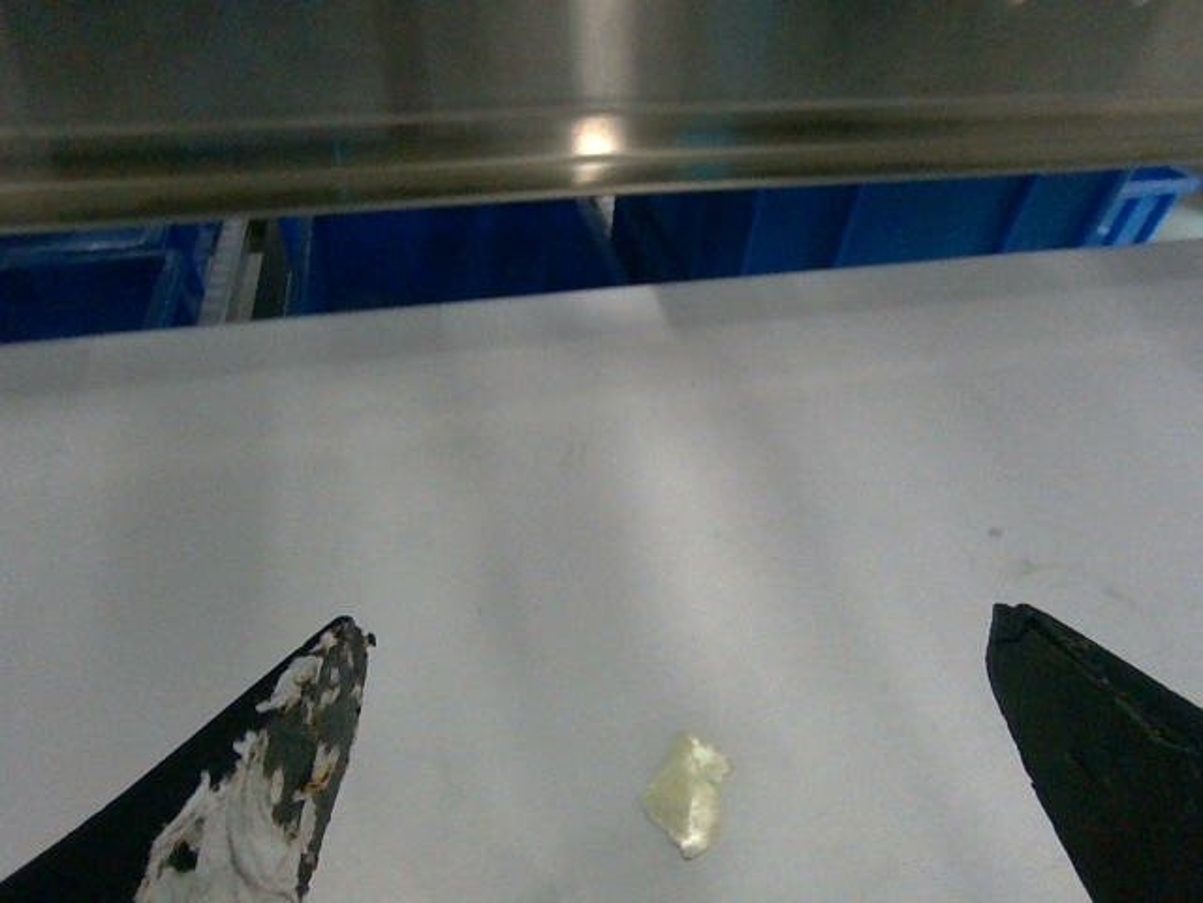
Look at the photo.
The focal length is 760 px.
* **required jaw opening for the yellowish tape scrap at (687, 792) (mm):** 24
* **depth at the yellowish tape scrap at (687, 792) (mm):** 241
